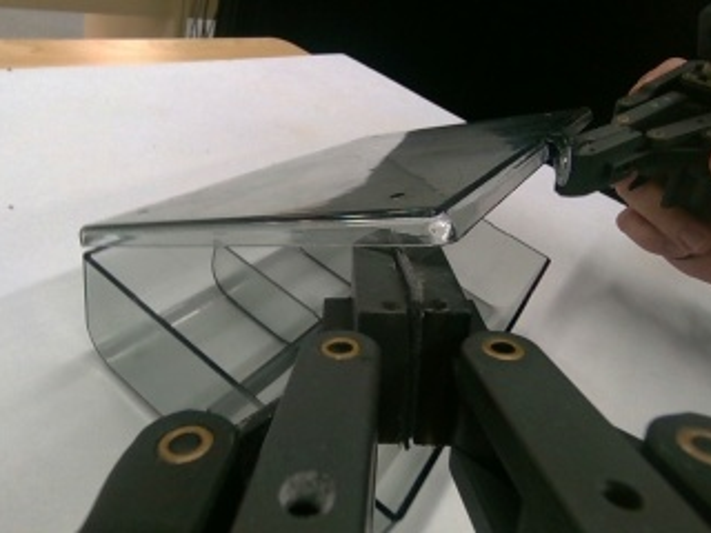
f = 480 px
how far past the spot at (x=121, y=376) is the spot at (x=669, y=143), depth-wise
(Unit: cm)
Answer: 6.1
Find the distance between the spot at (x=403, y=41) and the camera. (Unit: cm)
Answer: 102.4
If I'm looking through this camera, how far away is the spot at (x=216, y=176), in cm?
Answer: 29.9
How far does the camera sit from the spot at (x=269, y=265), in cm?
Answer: 24.5
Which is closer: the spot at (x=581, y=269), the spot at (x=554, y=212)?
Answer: spot at (x=581, y=269)
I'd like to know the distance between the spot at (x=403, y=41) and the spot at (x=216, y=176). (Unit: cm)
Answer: 86.0
